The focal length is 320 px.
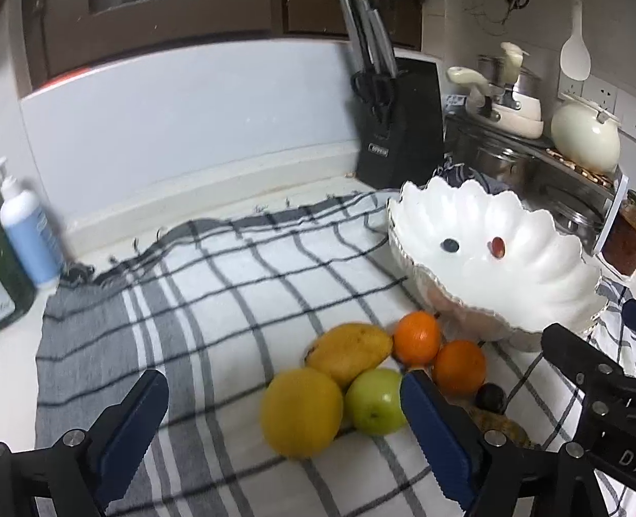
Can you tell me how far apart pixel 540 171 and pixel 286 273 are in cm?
60.0

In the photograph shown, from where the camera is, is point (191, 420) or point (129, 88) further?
point (129, 88)

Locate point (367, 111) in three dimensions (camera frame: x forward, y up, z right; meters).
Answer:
(0.479, 0.241, 0.085)

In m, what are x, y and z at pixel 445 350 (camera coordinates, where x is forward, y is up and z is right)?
(0.232, -0.071, 0.103)

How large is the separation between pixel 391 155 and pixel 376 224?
13.7cm

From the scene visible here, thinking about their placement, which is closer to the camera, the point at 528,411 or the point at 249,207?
the point at 528,411

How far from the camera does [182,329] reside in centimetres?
27.9

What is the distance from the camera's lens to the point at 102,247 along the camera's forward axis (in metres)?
0.382

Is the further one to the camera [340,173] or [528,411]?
[340,173]

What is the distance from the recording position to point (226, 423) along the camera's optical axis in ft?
0.680

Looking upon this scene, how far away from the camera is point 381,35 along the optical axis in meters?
0.349

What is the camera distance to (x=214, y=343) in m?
0.268

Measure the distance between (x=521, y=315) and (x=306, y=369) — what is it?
0.855 feet

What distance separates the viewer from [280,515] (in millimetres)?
154

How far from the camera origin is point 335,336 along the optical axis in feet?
0.788

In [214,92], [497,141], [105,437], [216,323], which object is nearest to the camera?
[105,437]

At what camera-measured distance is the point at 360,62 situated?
0.431 m

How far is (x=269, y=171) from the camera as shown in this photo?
1.613ft

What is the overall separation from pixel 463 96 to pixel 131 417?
0.759 m

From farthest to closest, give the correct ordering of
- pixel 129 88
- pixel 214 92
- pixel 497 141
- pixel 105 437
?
pixel 497 141, pixel 214 92, pixel 129 88, pixel 105 437

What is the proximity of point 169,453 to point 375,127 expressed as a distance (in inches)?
20.51

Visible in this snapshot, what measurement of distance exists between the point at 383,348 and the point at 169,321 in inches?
8.02

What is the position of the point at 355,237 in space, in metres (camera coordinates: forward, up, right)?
(0.411, 0.028, 0.049)
